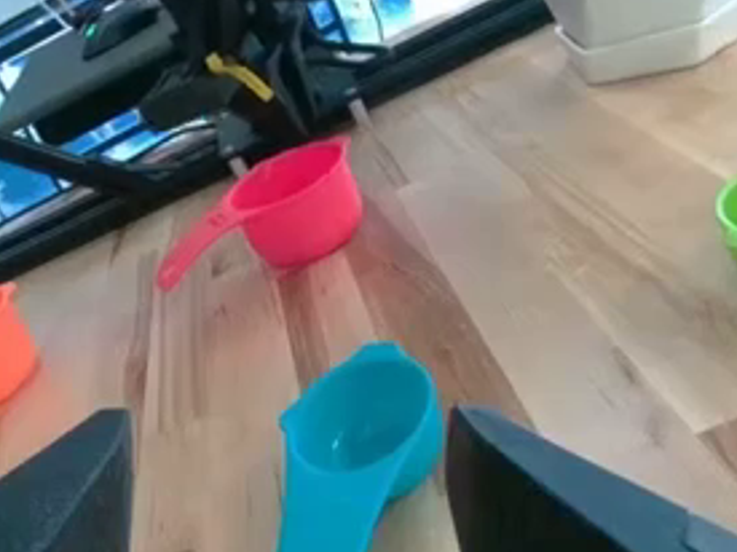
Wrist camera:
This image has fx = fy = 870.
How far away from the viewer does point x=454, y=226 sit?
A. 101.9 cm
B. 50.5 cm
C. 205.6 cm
B
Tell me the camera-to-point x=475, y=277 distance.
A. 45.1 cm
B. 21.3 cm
A
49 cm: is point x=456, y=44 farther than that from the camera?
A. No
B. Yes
B
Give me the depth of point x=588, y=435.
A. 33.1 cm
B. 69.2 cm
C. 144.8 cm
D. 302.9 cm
A
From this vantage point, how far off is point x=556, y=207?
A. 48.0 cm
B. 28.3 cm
A
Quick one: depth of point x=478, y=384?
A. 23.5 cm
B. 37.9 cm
B
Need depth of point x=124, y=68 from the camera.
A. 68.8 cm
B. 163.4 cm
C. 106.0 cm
C
